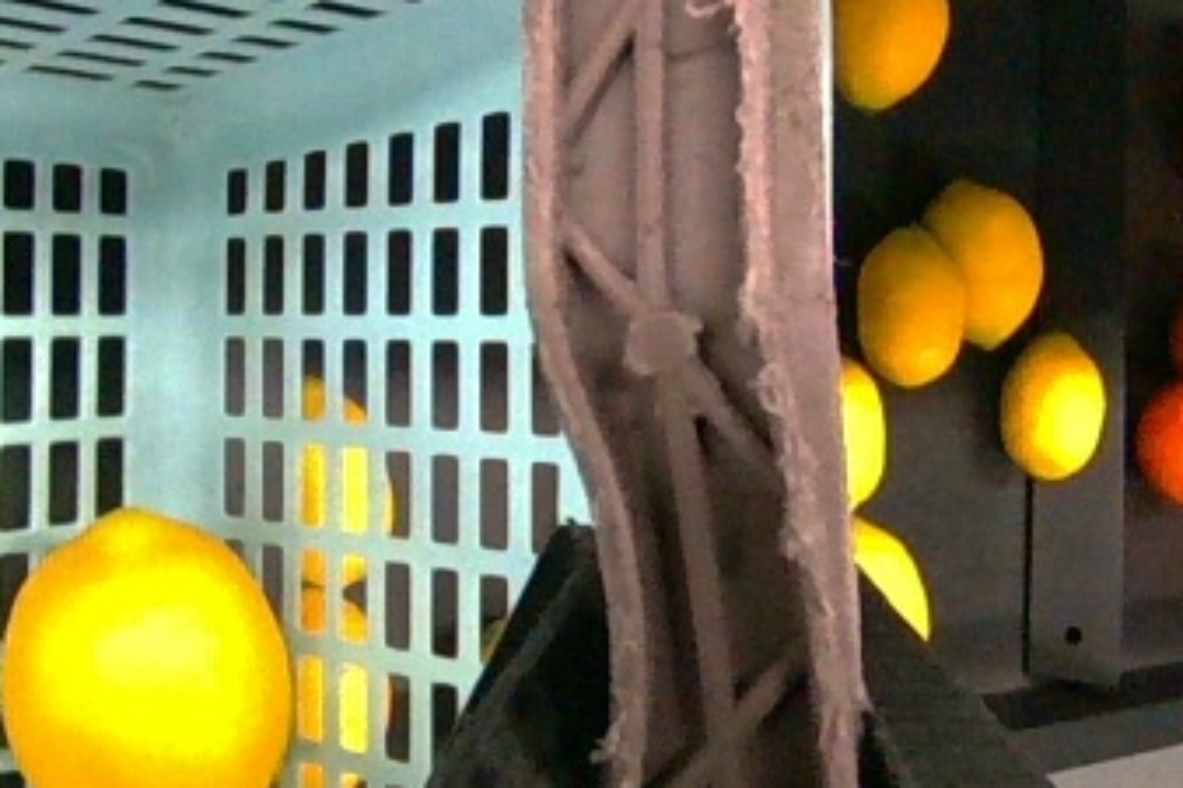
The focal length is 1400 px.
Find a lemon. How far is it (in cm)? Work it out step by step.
Position in the image: (148, 681)
Edge pixels: (1, 686), (292, 686)
Apparent size = 292 − 1 = 291 px
Real size ≈ 6.4 cm
Distance from the camera = focal length × real size / apparent size = 1400 × 6.4 / 291 = 30.8 cm
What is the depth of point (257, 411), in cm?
34.6
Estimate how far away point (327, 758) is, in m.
0.33
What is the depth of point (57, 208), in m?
0.37
